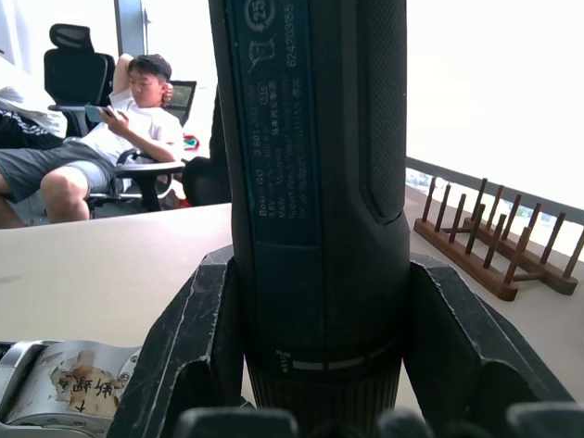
what is distance of the surface at x=2, y=348 to the camera
(A) 8 inches
(B) 15 inches
(C) 4 inches
(D) 2 inches
Answer:
A
Tell me whether the surface at x=503, y=279 is closer to the camera than the surface at x=395, y=175.
(A) Yes
(B) No
Answer:
B
Which sits in front relative to the camera, the surface at x=95, y=406 or the surface at x=52, y=200?
(A) the surface at x=52, y=200
(B) the surface at x=95, y=406
Answer:
B
how far away is the surface at x=70, y=424 from the camera in this shot
(A) 7 inches
(B) 4 inches
Answer:
A
Can you tell how far the surface at x=83, y=398 is from the camera?
(A) 15 inches
(B) 7 inches
(C) 29 inches
Answer:
B
